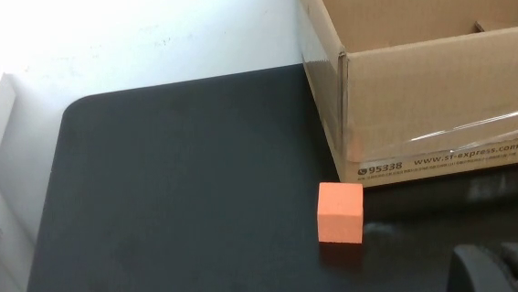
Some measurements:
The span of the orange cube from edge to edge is 37 mm.
